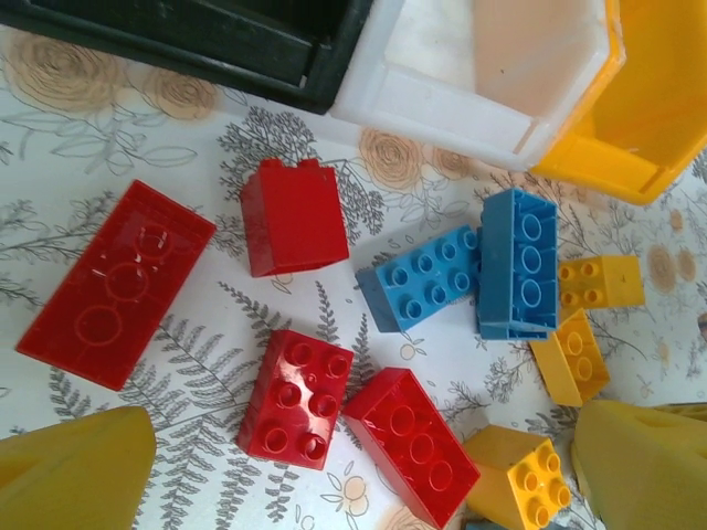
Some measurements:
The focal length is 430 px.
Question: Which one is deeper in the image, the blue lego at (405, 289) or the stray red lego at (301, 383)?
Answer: blue lego

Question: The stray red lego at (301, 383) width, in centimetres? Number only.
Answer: 3.4

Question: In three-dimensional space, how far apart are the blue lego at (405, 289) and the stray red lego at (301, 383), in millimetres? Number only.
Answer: 64

